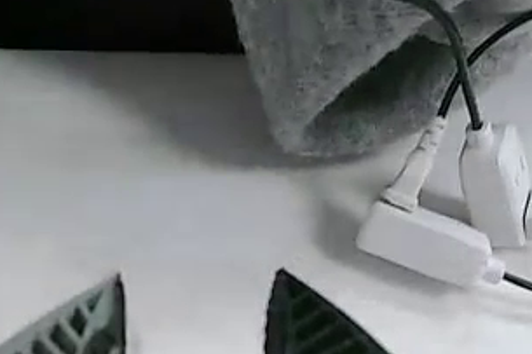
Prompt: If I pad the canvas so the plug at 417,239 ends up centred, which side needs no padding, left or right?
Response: left

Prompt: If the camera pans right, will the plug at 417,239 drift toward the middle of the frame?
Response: yes

